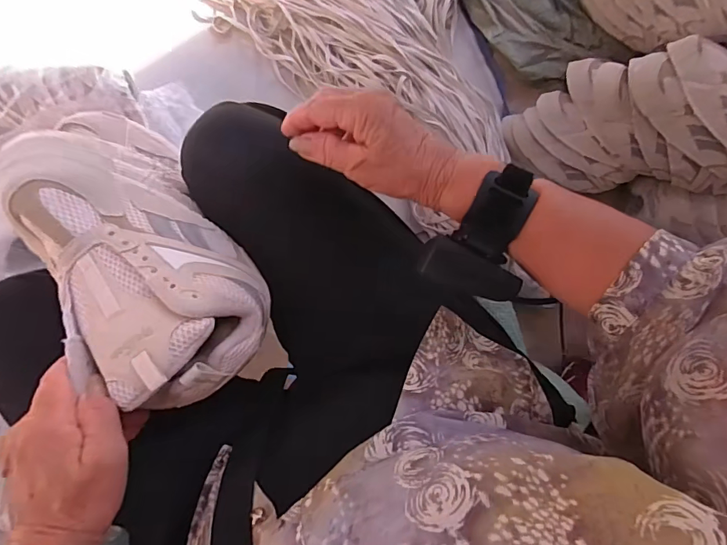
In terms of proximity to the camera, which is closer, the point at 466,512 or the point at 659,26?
the point at 466,512

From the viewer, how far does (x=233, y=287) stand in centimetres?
31.8

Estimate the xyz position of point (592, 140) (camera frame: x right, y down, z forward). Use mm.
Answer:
(370, -213, 656)

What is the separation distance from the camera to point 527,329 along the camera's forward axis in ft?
2.541

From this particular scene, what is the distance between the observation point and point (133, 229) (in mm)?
326

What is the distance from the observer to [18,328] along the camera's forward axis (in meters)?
0.395

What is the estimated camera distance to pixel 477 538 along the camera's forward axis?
0.179 meters

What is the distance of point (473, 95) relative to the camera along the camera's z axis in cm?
72.1

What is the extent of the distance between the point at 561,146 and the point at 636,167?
0.387ft

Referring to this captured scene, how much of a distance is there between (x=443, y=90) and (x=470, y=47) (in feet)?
0.502

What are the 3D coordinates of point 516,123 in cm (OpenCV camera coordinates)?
(27.2, -26.3, 73.3)

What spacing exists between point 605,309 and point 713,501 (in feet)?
0.382

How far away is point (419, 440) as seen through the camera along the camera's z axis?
0.258m

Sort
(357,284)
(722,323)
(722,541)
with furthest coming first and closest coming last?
(357,284)
(722,323)
(722,541)

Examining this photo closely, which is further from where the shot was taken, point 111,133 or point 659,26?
point 659,26

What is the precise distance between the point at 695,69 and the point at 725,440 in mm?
558

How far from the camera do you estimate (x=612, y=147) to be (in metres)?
0.634

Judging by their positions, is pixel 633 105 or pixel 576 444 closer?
pixel 576 444

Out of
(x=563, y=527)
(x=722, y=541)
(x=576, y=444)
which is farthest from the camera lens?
(x=576, y=444)

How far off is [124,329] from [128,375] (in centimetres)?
2.9

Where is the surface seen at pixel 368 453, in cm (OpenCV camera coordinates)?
(0.4, 10.6, 25.3)

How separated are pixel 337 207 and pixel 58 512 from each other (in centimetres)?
26.8

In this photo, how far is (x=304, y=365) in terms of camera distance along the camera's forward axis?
393 mm
